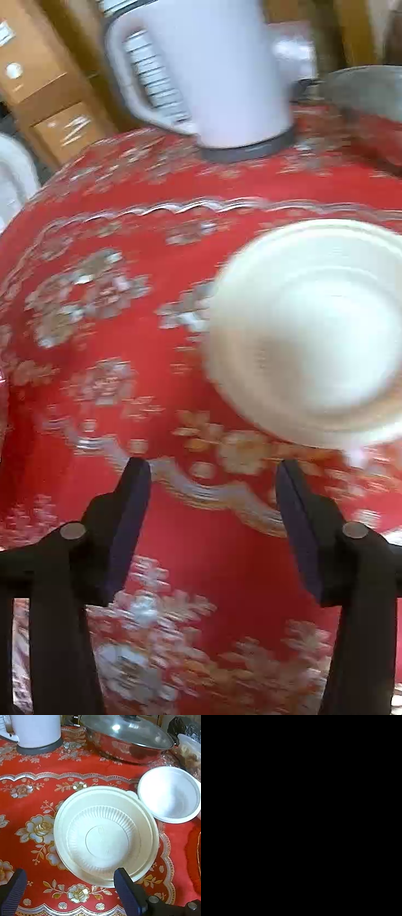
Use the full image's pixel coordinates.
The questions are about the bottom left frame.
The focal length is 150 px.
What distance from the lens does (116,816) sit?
0.247 meters

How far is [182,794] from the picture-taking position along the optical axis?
27.6cm

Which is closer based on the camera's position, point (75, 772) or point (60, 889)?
point (60, 889)

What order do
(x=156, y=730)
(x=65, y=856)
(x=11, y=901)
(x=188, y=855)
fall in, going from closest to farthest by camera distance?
1. (x=11, y=901)
2. (x=65, y=856)
3. (x=188, y=855)
4. (x=156, y=730)

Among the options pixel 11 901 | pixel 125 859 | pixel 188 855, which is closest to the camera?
pixel 11 901

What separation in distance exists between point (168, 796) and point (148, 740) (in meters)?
0.220

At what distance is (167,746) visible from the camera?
1.109 feet

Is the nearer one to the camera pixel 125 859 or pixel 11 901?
pixel 11 901

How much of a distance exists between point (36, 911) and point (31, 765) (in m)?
0.308

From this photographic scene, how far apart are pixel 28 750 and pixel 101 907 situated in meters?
0.389

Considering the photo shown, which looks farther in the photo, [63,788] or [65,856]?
[63,788]

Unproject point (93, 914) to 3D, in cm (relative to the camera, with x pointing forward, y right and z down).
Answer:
(16.6, -0.4, 13.2)

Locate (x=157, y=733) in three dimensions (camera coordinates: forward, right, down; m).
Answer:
(0.394, 0.195, -0.264)

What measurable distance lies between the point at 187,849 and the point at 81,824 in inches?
8.46

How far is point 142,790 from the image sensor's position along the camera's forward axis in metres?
0.272

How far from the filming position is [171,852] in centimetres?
24.0

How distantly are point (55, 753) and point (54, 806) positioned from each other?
0.583 ft

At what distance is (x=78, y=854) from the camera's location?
20.8 centimetres

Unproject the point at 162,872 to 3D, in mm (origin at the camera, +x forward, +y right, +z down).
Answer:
(217, 107, 89)

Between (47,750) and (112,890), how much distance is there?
355mm

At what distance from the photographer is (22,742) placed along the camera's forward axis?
1.016 feet

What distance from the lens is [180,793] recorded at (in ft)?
0.915

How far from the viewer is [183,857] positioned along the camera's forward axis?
240 mm
